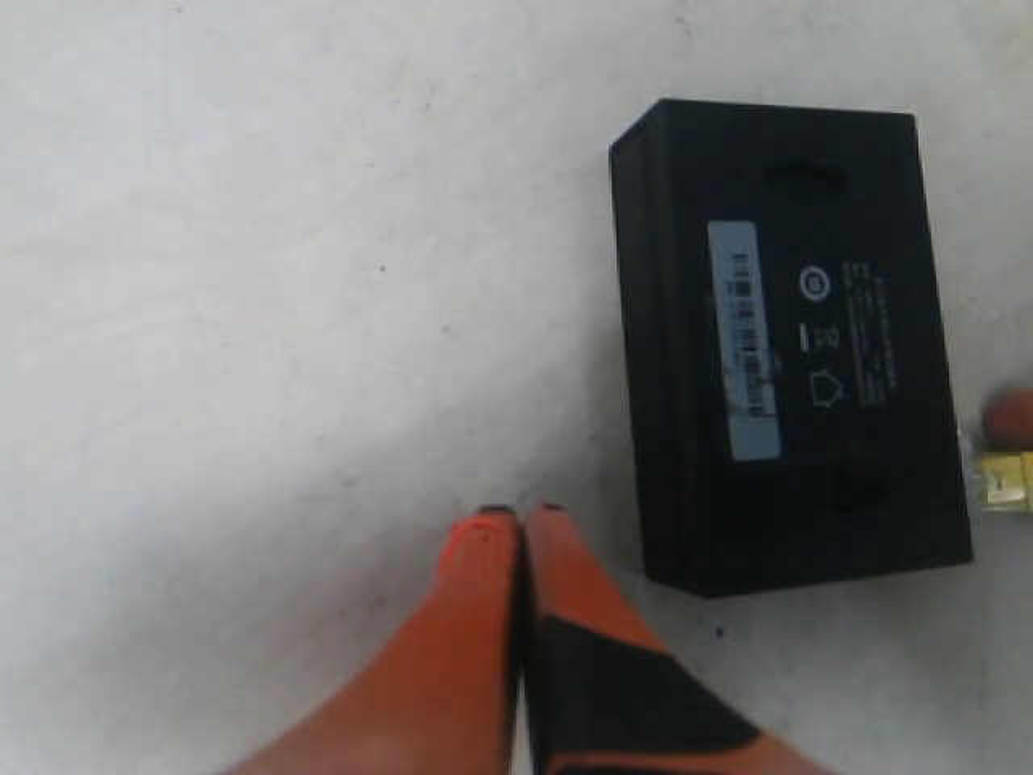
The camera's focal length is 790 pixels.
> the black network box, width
5.5 centimeters
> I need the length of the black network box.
8.0 centimeters
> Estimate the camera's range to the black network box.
13.1 centimeters
